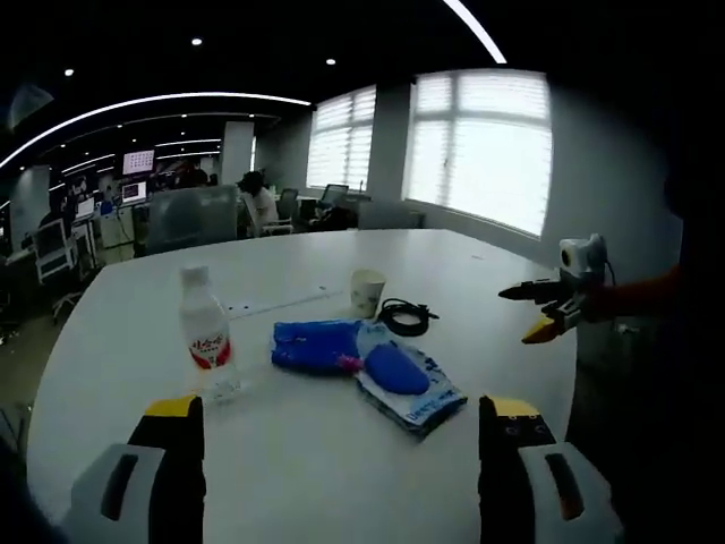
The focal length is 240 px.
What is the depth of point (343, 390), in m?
0.305
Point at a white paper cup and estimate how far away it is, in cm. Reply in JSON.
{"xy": [364, 291], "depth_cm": 46.8}
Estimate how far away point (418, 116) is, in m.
2.273
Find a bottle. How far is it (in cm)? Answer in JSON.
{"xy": [205, 320], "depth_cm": 21.3}
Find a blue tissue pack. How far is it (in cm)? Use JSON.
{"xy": [399, 379], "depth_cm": 31.8}
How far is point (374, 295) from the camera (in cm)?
47.1
